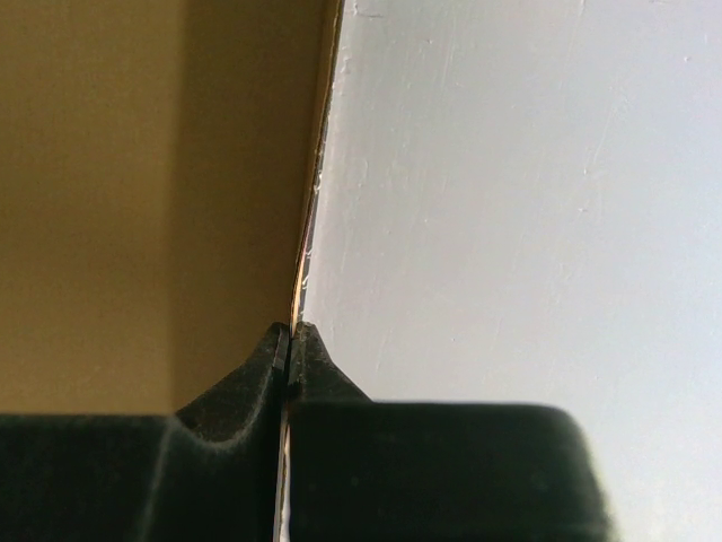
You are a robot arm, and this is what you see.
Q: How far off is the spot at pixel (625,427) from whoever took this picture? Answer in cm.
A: Around 59.3 centimetres
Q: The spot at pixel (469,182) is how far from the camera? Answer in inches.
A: Around 22.2 inches
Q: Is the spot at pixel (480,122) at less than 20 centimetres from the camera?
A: Nope
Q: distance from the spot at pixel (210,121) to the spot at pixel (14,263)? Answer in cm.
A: Around 8.4 centimetres
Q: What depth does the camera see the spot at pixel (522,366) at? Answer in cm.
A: Around 60.3 centimetres
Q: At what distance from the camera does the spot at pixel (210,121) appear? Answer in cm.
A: Around 14.9 centimetres
